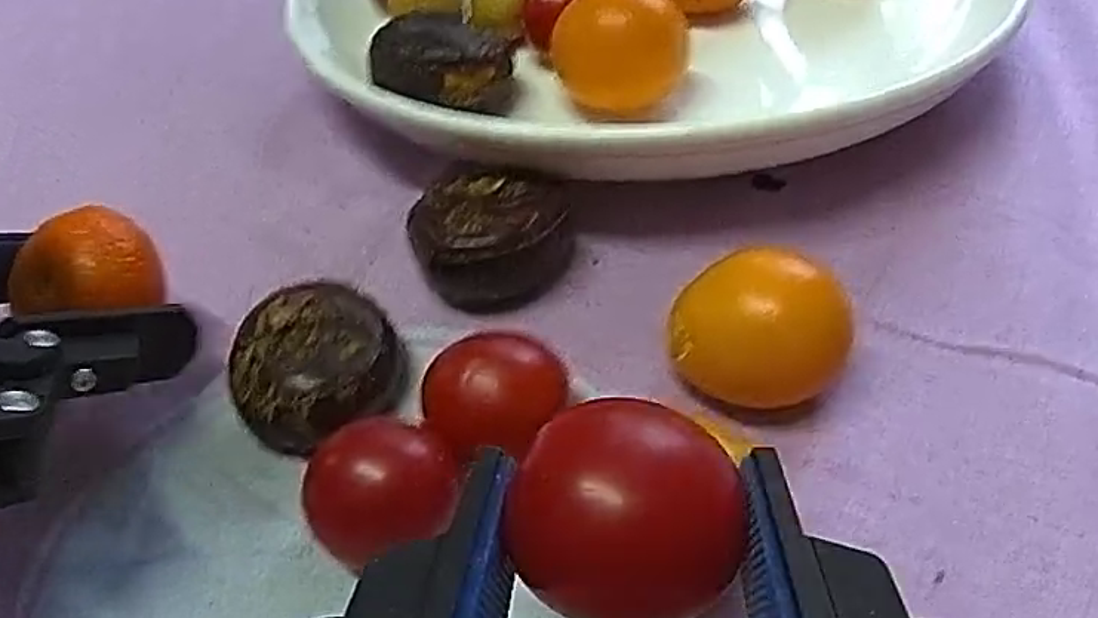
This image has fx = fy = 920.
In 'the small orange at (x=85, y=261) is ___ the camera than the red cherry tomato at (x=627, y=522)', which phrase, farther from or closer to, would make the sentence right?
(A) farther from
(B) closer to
(A)
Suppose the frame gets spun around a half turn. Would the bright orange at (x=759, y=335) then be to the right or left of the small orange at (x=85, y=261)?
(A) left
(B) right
(A)
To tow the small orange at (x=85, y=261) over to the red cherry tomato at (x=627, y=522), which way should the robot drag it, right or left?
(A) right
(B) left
(A)
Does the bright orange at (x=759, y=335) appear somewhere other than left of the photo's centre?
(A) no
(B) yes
(B)
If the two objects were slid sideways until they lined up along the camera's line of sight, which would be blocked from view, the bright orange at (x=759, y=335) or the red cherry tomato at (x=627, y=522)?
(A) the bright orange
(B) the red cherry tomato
(A)
